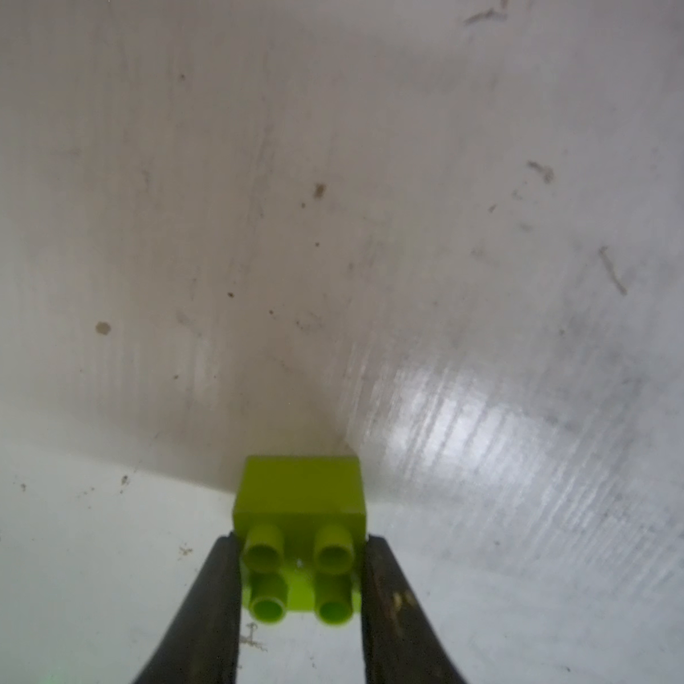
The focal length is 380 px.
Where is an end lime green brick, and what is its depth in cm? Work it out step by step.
Location: (301, 518)
Edge pixels: (243, 540), (364, 540)
Apparent span = 364 - 243 = 121 px
Actual span: about 2.8 cm
Distance from the camera = focal length * actual span / apparent span = 380 * 2.8 / 121 = 8.8 cm
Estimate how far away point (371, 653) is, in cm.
8.0
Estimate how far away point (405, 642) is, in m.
0.063
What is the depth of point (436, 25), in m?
0.072
